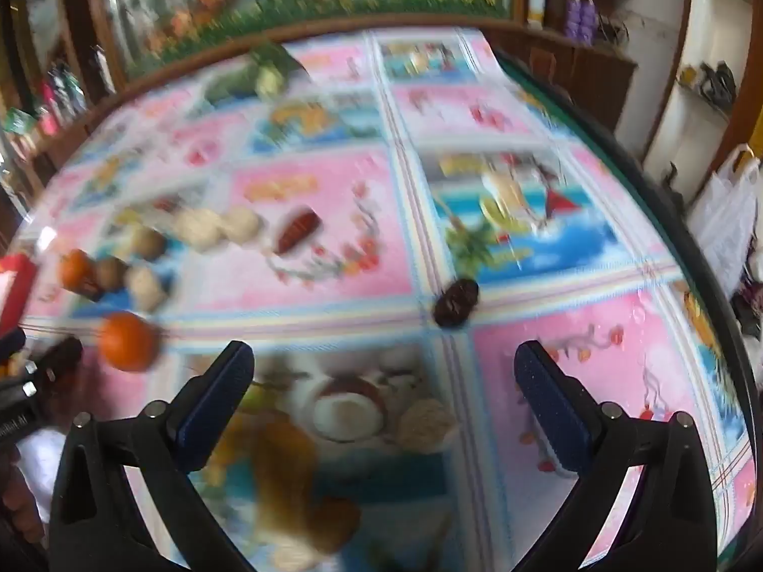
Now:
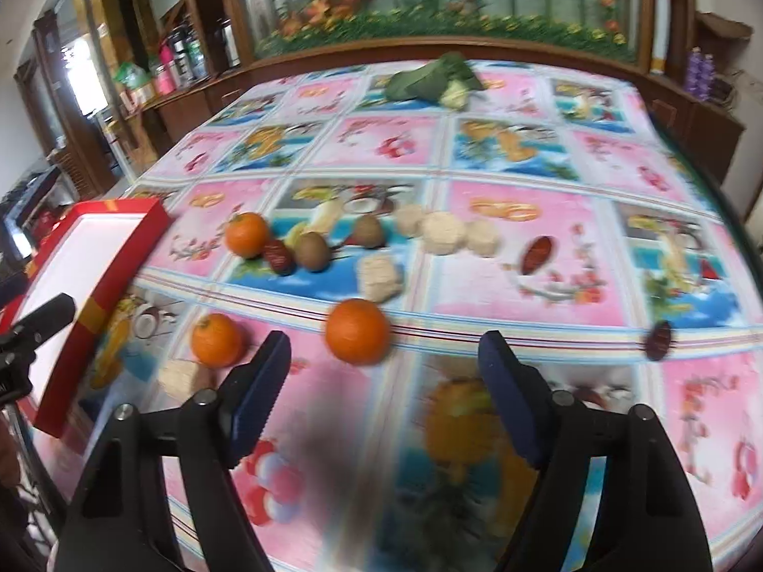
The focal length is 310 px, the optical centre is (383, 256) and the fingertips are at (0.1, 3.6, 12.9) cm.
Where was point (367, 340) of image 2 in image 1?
[128, 350]
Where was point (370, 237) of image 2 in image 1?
[148, 250]
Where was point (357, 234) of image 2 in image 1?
[141, 250]
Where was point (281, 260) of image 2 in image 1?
[92, 288]
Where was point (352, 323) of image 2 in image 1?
[114, 336]
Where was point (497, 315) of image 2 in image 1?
[250, 305]
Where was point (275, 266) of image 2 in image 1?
[89, 295]
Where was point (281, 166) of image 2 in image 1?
[111, 196]
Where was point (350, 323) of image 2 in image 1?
[113, 337]
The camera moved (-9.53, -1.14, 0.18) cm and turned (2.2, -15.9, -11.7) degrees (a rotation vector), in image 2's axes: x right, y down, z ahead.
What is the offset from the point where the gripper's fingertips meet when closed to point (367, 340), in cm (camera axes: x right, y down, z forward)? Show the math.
In image 1: (128, 350)
Lens distortion: too large to triangulate
Depth ≈ 13.8 cm
Right of the camera = (x − centre x) × depth ÷ focal length = (367 − 383) × 13.8 ÷ 310 = -0.7 cm
Down from the camera = (y − centre y) × depth ÷ focal length = (340 − 256) × 13.8 ÷ 310 = 3.7 cm
From the fingertips = (right, down, depth) − fingertips = (-0.7, 3.7, 13.8) − (0.1, 3.6, 12.9) = (-0.8, 0.1, 0.9) cm
If I closed now, would that point be between the fingertips? maybe
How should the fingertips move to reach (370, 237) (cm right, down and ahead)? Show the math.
In image 1: (148, 250)
Lens distortion: too large to triangulate
Depth ≈ 19.9 cm
Right of the camera = (x − centre x) × depth ÷ focal length = (370 − 383) × 19.9 ÷ 310 = -0.8 cm
Down from the camera = (y − centre y) × depth ÷ focal length = (237 − 256) × 19.9 ÷ 310 = -1.2 cm
From the fingertips = (right, down, depth) − fingertips = (-0.8, -1.2, 19.9) − (0.1, 3.6, 12.9) = (-0.9, -4.8, 7.0) cm
If I closed now, would that point be between the fingertips? no
